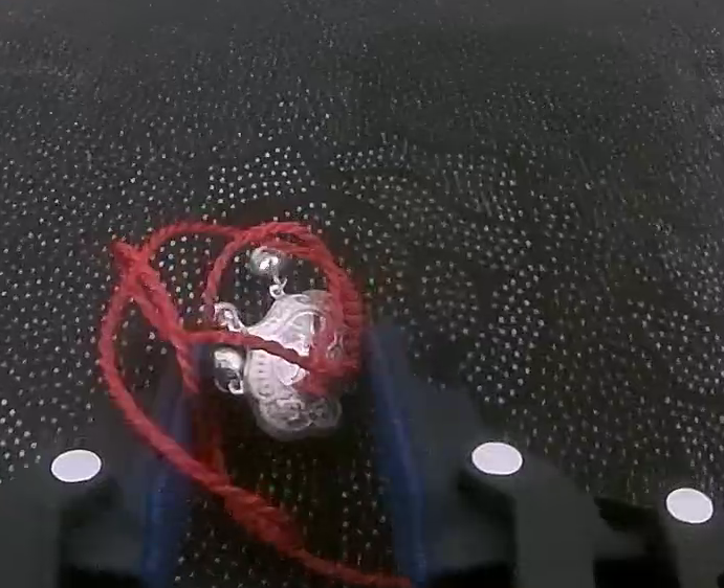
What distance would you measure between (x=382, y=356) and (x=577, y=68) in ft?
0.402

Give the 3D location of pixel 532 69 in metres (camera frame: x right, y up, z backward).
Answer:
(0.052, 0.065, -0.177)

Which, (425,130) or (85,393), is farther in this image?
(425,130)

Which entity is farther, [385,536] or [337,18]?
[337,18]

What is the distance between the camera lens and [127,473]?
0.257ft

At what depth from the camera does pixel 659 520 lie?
0.072 meters

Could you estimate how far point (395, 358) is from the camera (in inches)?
4.26

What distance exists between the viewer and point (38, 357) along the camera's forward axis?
0.124 meters

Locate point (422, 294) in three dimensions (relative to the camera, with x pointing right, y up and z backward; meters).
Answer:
(0.013, 0.000, -0.139)

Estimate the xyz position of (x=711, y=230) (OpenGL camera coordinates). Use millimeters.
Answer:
(94, 13, -152)

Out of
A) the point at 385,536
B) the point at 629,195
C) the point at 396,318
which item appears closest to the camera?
the point at 385,536

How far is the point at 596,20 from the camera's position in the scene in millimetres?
193

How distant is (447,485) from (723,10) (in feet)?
0.734

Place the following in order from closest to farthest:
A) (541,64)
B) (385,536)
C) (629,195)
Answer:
(385,536)
(629,195)
(541,64)

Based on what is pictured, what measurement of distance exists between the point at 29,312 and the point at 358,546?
0.086 m

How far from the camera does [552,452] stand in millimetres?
123

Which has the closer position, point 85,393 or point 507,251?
point 85,393

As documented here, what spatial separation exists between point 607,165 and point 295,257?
0.088m

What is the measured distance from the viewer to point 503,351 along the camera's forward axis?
0.439 ft

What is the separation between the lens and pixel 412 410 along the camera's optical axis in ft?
0.311

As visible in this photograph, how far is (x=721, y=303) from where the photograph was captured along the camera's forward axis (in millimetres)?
142

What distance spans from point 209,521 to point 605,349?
0.291 ft

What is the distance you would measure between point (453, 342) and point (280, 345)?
41 millimetres
